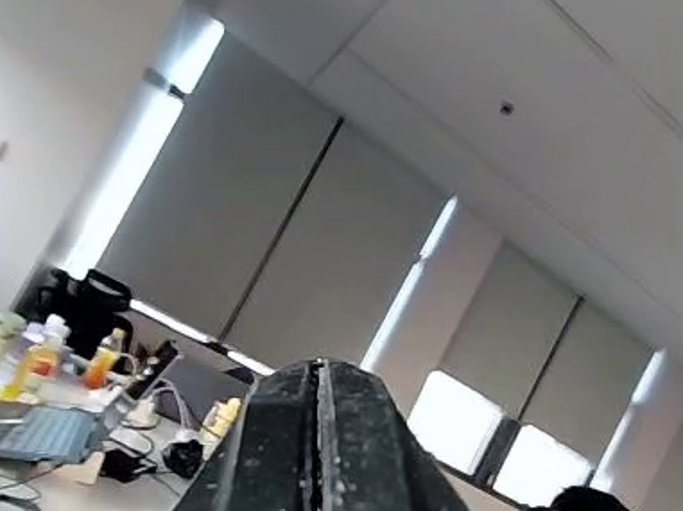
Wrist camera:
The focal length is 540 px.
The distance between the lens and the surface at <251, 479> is 6 cm.
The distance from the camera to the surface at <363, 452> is 7 cm.
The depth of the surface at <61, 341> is 112 cm.
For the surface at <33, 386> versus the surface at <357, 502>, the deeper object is the surface at <33, 386>.
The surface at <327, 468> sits 6 cm from the camera.
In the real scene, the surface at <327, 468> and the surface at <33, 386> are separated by 121 cm, point to point.
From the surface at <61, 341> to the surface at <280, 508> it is 123 cm.
